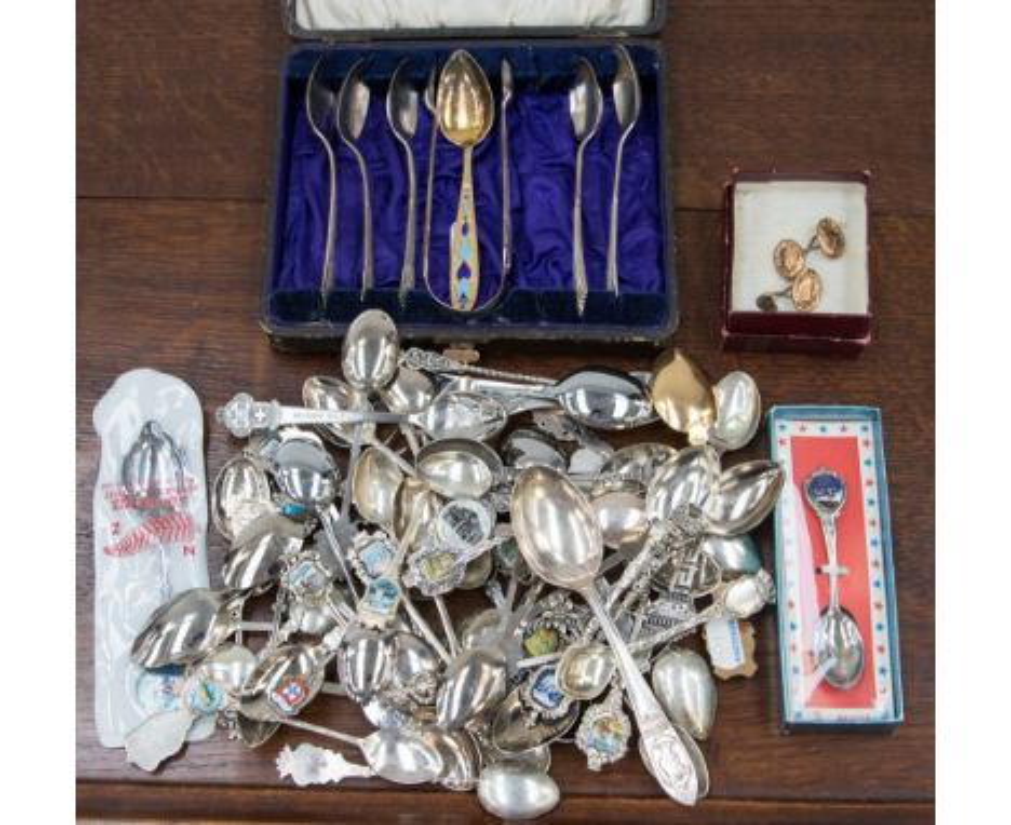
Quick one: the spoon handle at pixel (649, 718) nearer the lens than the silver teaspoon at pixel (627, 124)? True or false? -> true
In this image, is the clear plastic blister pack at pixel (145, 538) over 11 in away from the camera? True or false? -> true
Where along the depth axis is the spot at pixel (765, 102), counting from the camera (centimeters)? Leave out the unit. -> 78.4
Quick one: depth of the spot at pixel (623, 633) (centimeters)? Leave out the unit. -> 68.9
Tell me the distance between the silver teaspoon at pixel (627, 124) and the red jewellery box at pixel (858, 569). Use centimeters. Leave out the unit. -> 23.0
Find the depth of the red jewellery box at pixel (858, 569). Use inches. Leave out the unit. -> 27.8
